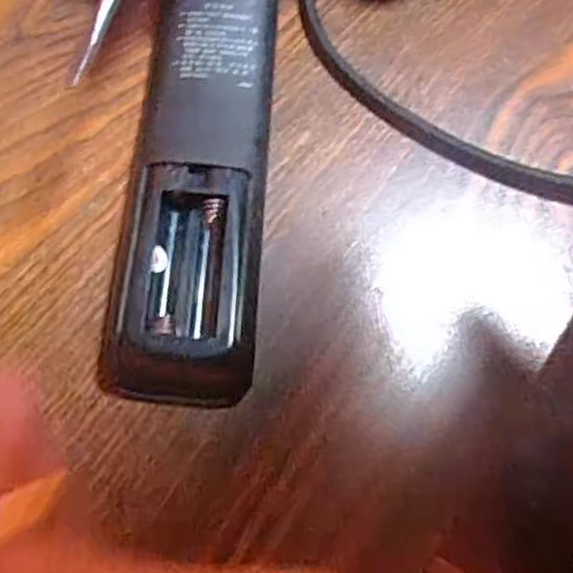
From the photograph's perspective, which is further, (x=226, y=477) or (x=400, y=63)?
(x=400, y=63)

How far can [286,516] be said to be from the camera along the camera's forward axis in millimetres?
205

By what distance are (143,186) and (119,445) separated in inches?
3.09

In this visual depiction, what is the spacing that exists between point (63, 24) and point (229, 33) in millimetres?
68

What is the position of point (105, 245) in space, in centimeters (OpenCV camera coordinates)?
(-6.0, -1.4, 22.6)

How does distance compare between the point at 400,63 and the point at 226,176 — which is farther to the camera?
the point at 400,63

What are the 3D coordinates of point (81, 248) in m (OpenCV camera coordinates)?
(-0.068, -0.013, 0.225)

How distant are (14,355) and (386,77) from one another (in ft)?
0.53

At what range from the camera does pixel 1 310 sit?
21.6cm

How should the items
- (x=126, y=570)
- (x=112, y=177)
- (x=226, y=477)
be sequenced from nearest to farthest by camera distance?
(x=126, y=570), (x=226, y=477), (x=112, y=177)

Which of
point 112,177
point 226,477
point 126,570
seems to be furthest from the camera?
point 112,177

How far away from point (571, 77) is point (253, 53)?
0.384 feet

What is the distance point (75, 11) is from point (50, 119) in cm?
5.0

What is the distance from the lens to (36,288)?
21.9 cm

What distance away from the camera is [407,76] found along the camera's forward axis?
0.26 m

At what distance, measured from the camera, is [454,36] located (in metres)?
0.27

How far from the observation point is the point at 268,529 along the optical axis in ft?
0.67

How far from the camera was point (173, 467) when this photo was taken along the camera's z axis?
0.676 ft

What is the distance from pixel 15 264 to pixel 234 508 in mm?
101

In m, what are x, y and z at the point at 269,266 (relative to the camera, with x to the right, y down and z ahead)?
(-0.006, -0.007, 0.230)

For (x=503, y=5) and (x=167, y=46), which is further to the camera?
(x=503, y=5)

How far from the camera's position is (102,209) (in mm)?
230

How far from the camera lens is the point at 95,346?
0.22 m
